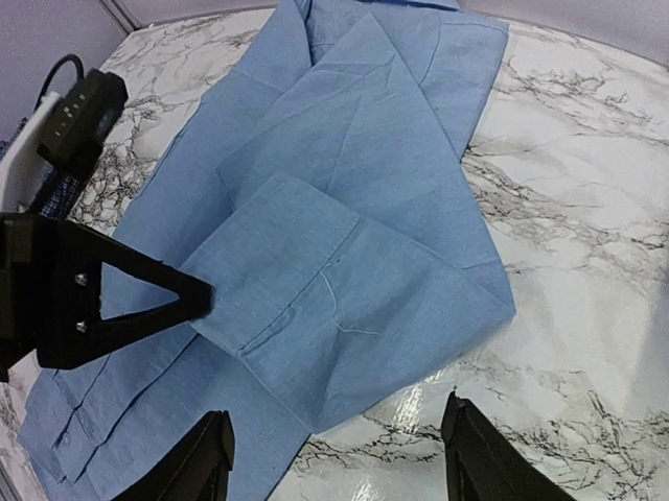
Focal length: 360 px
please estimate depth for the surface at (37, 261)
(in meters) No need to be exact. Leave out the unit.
0.11
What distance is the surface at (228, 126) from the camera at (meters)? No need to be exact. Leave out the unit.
0.31
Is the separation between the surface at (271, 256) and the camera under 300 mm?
Yep
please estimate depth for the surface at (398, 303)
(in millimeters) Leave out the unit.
180
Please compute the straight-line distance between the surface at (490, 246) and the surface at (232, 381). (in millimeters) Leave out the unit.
189
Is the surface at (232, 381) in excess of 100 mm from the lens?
Yep
